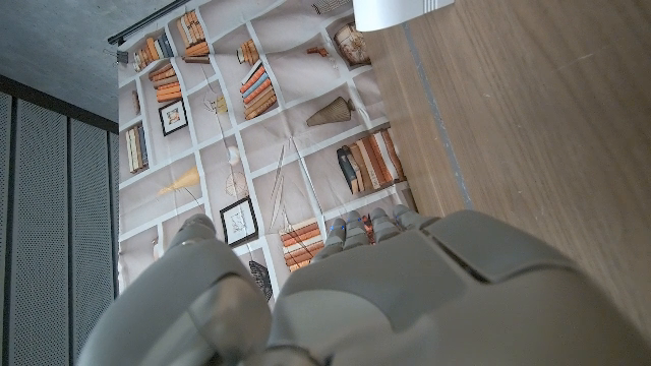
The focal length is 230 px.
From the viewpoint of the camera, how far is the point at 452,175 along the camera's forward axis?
1.018 ft

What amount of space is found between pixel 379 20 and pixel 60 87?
169.7 centimetres

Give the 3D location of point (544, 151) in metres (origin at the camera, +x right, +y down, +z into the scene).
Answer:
(0.157, -0.024, 0.159)

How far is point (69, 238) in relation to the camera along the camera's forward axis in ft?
3.588

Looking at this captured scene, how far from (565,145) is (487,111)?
0.075 meters

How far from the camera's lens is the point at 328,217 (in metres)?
0.554

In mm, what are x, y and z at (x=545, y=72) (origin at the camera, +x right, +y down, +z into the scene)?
(143, -68, 143)

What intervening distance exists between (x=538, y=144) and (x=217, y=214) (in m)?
0.646

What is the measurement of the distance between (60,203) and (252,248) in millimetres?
1210

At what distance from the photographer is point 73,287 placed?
3.476 ft

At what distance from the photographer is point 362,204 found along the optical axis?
0.544 meters

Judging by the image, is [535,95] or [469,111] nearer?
[535,95]

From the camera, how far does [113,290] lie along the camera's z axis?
117.5 centimetres

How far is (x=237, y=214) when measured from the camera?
0.610 metres

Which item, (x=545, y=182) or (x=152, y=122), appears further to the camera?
(x=152, y=122)

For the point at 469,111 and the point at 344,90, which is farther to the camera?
the point at 344,90

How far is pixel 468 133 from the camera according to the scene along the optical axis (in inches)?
9.70
